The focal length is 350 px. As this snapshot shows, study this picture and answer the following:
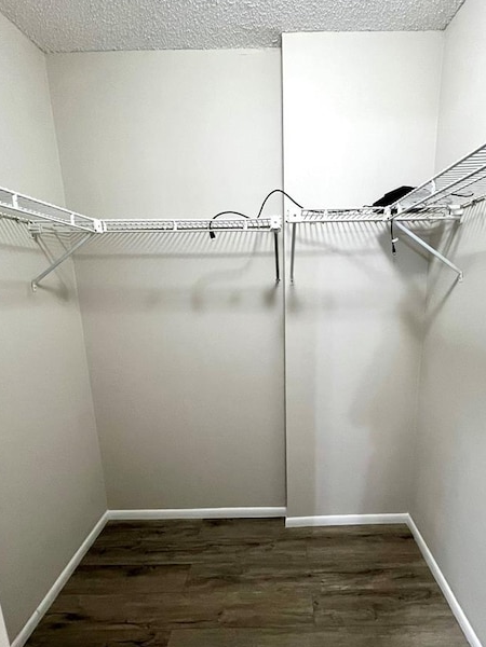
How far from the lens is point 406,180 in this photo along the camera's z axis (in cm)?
181

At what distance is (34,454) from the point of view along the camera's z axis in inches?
65.6

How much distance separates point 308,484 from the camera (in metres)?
1.98

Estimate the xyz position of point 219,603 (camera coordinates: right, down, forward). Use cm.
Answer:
(-11, 136, 154)

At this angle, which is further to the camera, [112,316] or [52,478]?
[112,316]

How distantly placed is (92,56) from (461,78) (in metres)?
1.73

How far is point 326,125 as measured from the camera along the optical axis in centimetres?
181

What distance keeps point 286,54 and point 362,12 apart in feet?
1.15

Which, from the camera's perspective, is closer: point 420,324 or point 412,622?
point 412,622

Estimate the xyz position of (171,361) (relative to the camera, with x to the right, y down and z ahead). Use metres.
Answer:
(-0.41, 0.25, 2.11)

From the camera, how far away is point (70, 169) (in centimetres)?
207

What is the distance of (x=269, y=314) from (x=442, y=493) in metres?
1.30

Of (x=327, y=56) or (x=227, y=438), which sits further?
(x=227, y=438)

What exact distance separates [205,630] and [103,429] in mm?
1245

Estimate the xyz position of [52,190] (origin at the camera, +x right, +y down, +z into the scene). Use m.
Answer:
(-0.95, -0.64, 2.01)

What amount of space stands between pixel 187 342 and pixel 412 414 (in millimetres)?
1379

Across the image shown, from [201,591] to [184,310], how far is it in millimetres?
1483

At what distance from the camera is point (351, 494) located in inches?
77.5

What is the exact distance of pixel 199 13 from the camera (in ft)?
5.64

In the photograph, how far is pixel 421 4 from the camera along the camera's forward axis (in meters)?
1.59

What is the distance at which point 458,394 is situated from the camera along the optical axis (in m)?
1.46
